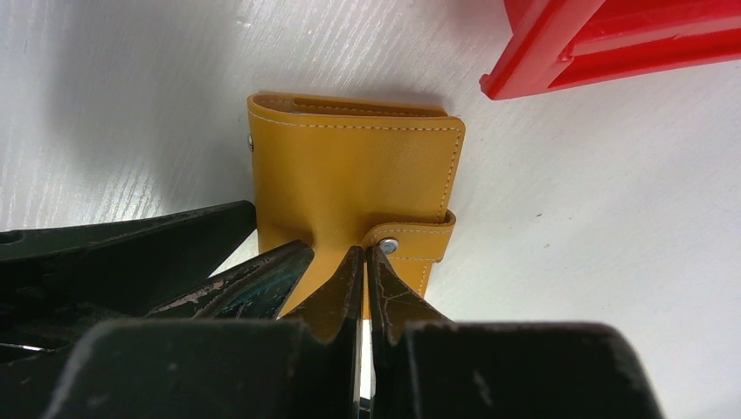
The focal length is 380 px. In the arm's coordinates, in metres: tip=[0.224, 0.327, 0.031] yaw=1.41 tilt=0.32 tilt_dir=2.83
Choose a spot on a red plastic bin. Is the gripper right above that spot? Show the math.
Red plastic bin: pixel (585, 41)
Going straight down, the gripper lands at: (362, 218)
Gap right in the picture ≈ 0.052 m
Gap up in the picture ≈ 0.081 m
Picture right, in the arm's axes = (cos(yaw), sin(yaw)) = (cos(1.41), sin(1.41)) = (0.160, 0.987)
Picture up, in the arm's axes = (-sin(yaw), cos(yaw)) = (-0.987, 0.160)
Move = gap right × picture right + gap up × picture up = 0.052 × (0.160, 0.987) + 0.081 × (-0.987, 0.160) = (-0.072, 0.064) m
Goal = tip + move = (0.224, 0.327) + (-0.072, 0.064) = (0.152, 0.391) m
Length of the move = √((-0.072)² + 0.064²) = 0.096 m
Lined up (within 0.02 m)? 0.096 ≥ 0.02, so no
